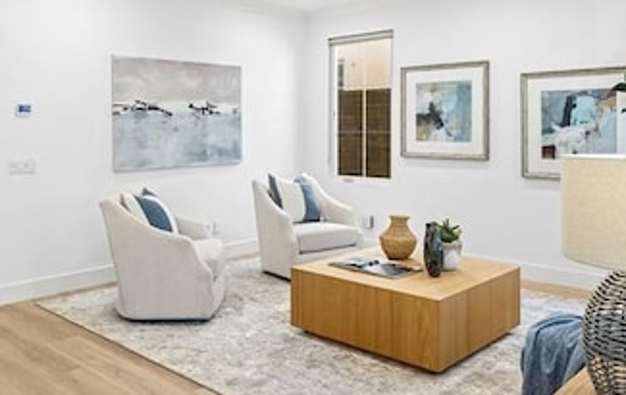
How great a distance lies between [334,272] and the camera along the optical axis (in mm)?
3863

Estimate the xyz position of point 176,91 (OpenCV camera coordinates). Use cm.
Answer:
(-131, -101, 558)

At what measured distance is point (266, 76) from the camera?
257 inches

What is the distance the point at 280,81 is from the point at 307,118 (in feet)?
2.00

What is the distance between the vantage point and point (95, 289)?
16.3 feet

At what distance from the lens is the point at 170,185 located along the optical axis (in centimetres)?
564

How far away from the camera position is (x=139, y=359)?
11.6ft

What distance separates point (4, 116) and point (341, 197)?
146 inches

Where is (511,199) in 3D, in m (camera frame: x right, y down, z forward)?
(1.77, 0.00, 5.58)

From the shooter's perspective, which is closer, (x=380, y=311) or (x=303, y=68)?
(x=380, y=311)

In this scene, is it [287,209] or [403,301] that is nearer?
[403,301]

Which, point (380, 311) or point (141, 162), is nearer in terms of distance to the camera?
point (380, 311)

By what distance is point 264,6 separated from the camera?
6.41 metres

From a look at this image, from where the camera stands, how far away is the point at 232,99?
242 inches

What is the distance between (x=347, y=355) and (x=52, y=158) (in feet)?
9.26

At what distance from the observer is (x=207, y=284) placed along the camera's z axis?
412 centimetres

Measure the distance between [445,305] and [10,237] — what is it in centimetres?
327

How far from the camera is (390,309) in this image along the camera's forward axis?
3479 mm

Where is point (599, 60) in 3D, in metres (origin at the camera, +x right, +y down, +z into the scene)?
(2.34, -1.13, 5.04)

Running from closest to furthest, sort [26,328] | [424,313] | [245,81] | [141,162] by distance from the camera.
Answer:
[424,313] < [26,328] < [141,162] < [245,81]

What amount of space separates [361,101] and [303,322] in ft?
11.0

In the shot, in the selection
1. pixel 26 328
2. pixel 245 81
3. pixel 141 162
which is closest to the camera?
pixel 26 328

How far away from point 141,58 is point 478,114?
3.16m
